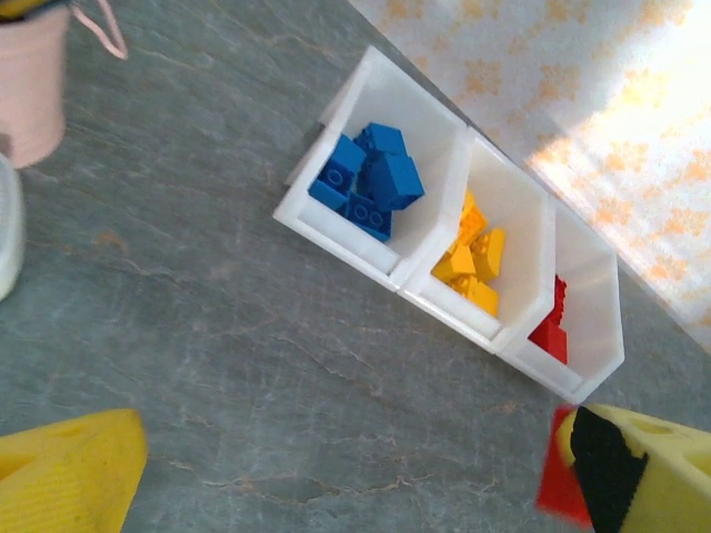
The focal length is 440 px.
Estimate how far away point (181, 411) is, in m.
0.272
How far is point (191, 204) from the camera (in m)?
0.326
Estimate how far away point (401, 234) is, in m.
0.389
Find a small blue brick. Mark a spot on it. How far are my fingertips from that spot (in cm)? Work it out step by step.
Where the fingertips would meet: at (355, 429), depth ≈ 9.4 cm
Small blue brick: at (393, 183), depth ≈ 37.0 cm
Forward = object depth − fingertip depth = 37.0 − 9.4 = 27.6 cm
Right of the fingertips ≈ 3.6 cm
Down from the fingertips ≈ -10.6 cm
Straight-line distance = √(forward² + right² + down²) = √(27.6² + 3.6² + (-10.6)²) = 29.8 cm
